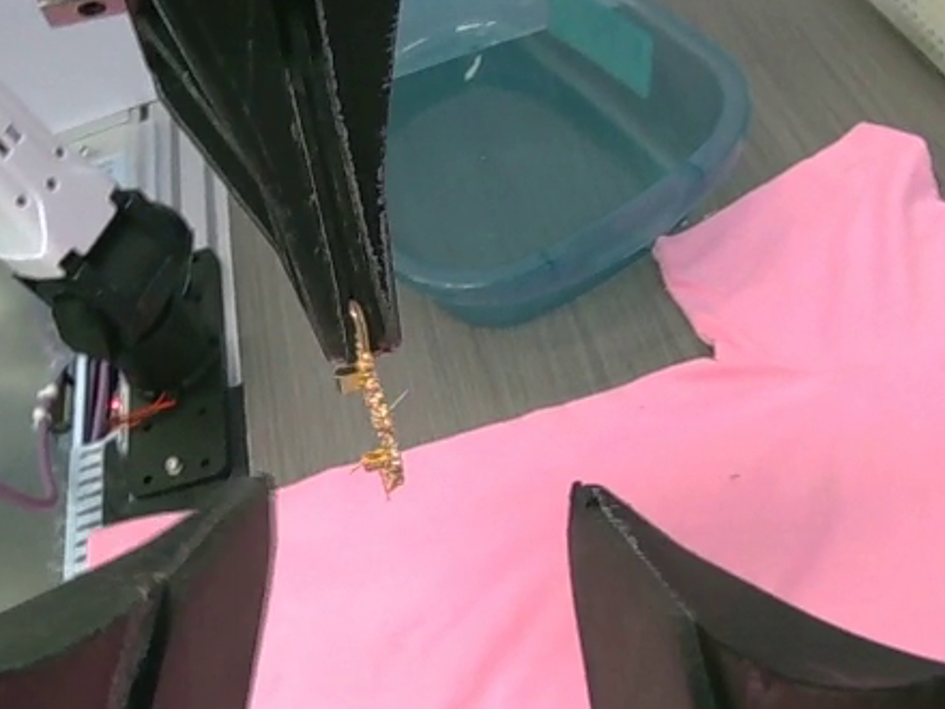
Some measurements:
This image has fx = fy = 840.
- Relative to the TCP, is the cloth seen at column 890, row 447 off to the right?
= yes
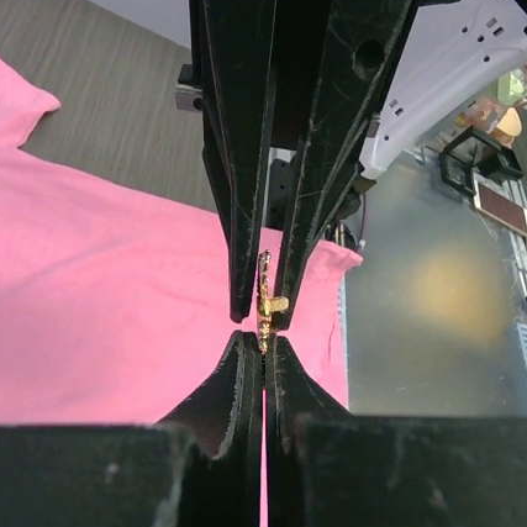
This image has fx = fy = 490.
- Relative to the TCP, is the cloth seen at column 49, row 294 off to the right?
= no
